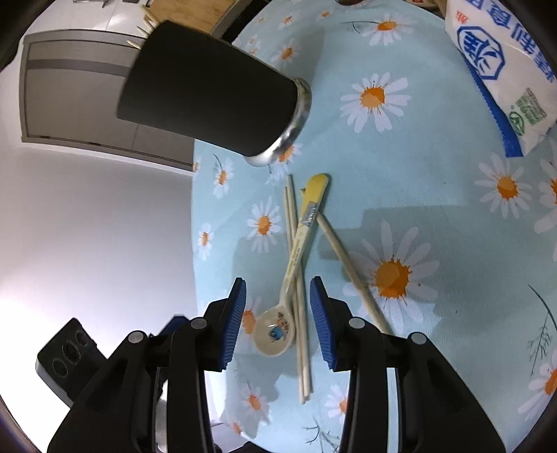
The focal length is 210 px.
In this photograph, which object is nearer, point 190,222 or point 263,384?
point 263,384

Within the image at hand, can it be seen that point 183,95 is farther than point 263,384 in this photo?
No

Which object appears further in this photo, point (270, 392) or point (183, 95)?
point (270, 392)

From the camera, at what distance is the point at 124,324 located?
957mm

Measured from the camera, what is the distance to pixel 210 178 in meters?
0.342

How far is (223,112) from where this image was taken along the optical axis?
0.517ft

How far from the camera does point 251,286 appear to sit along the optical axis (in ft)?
0.714

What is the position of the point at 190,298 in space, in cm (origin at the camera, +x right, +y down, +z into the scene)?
(-59.3, 46.3, 134.5)

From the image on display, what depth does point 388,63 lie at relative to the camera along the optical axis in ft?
0.383

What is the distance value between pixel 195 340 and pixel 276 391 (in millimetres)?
158

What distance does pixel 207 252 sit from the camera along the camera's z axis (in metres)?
0.310

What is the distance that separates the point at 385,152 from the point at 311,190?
0.064 meters

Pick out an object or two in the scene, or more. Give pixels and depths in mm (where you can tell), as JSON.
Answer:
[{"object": "black utensil cup", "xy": [212, 100], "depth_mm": 145}, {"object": "blue-white bag", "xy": [501, 69]}]

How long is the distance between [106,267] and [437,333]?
148.7 centimetres

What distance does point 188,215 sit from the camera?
1.561 m

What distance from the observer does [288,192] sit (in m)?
0.188

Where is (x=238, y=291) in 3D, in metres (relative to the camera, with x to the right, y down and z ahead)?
(-0.020, 0.031, 0.107)
